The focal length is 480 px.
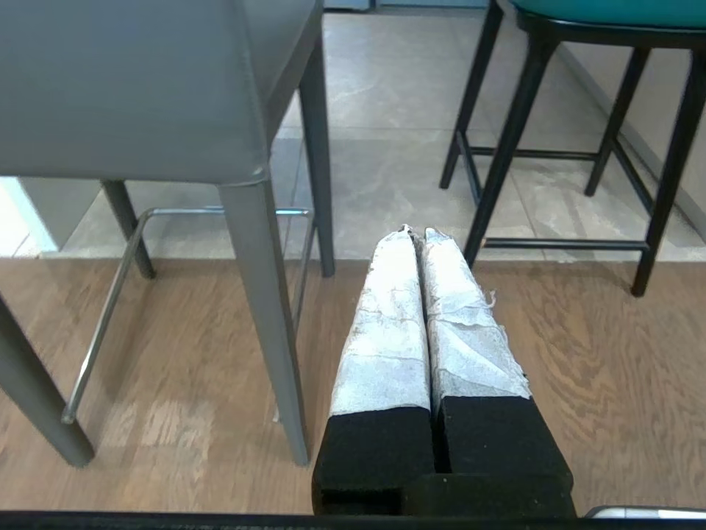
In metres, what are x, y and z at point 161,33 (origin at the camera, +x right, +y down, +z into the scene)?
(-0.125, -0.152, 0.319)

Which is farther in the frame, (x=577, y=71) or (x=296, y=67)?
(x=577, y=71)

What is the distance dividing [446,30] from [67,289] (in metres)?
1.904

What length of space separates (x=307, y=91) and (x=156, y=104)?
1.367 feet

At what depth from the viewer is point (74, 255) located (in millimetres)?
1121

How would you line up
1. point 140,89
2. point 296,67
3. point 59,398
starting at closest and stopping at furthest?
point 140,89, point 296,67, point 59,398

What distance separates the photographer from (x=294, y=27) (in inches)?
21.15

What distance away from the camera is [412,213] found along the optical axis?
4.064ft

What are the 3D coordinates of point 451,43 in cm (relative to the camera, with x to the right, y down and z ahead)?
(43.4, -96.8, 207.6)

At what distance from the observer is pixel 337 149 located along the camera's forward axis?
4.792 ft

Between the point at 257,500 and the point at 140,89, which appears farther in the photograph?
the point at 257,500

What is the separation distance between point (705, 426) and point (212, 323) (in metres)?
0.942

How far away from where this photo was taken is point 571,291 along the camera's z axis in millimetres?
1041

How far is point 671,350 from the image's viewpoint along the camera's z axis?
92.7 cm

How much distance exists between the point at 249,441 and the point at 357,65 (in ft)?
5.069

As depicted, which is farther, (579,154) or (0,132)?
(579,154)

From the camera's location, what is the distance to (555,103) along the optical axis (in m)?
1.683

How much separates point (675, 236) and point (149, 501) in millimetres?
1287

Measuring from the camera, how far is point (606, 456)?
2.555 ft

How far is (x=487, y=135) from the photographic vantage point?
1.526 m

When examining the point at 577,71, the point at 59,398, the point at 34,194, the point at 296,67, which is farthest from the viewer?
the point at 577,71

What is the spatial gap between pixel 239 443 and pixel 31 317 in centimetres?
53.6

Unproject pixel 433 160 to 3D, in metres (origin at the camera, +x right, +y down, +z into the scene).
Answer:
(0.240, -0.311, 1.415)
